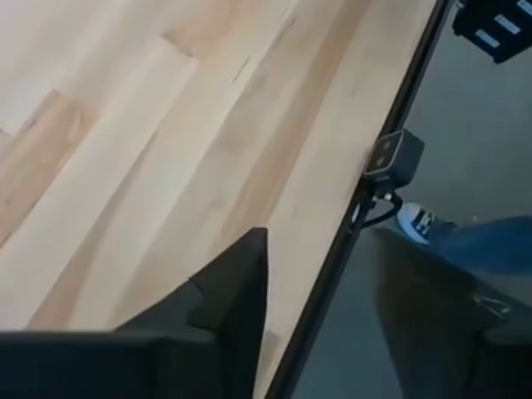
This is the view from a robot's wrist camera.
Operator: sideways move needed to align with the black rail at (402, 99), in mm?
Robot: 119 millimeters to the right
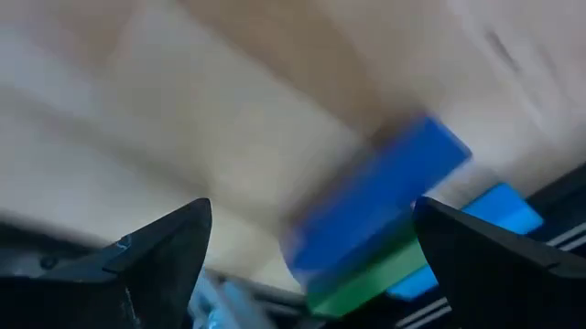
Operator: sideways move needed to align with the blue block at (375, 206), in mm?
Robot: 23 millimeters to the right
